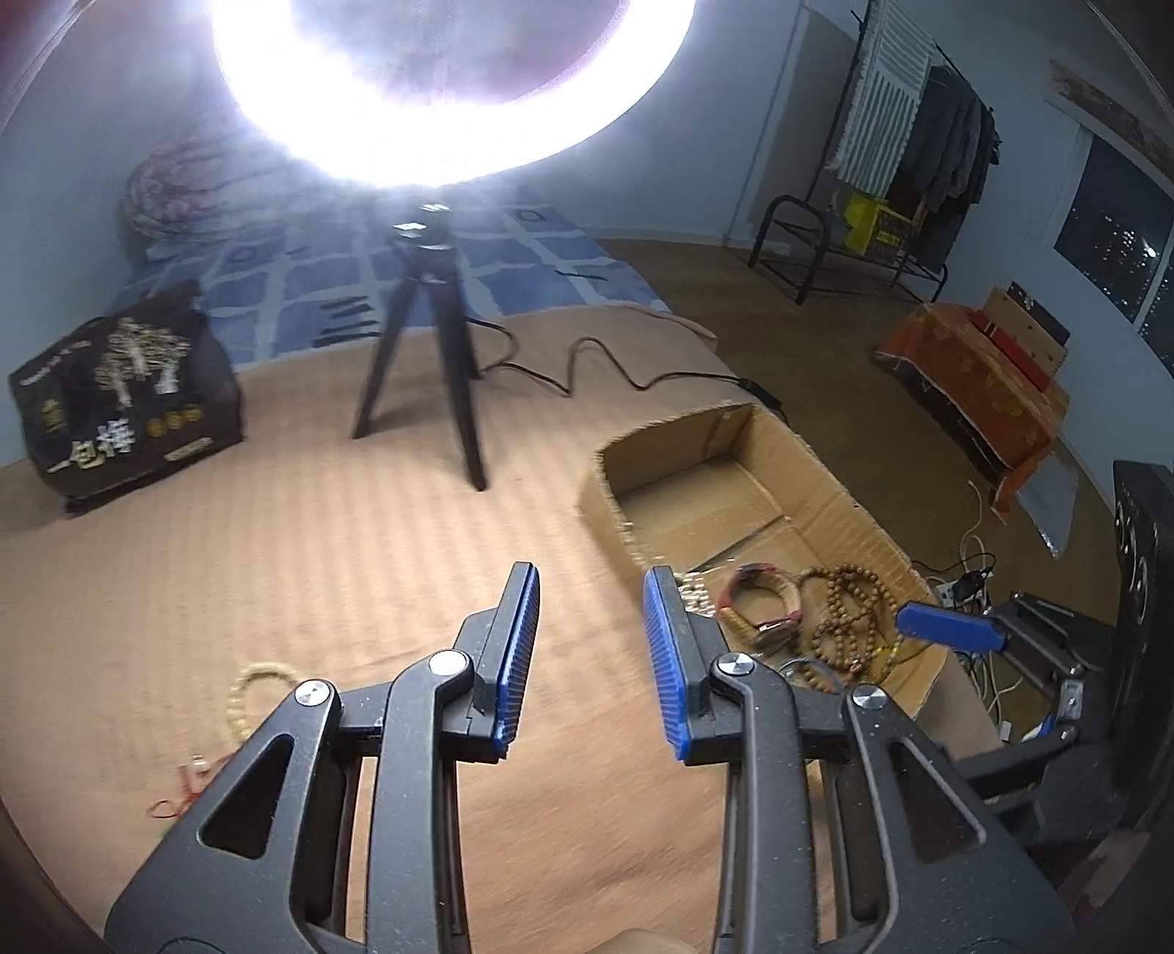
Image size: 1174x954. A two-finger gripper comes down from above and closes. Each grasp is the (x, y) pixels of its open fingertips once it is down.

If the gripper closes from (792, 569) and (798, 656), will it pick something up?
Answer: No

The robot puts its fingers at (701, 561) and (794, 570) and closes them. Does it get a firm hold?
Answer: No

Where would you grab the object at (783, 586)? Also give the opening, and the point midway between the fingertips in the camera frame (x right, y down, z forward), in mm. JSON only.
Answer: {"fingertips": [[718, 568], [801, 646]], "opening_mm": 81, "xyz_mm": [116, 97, 279]}

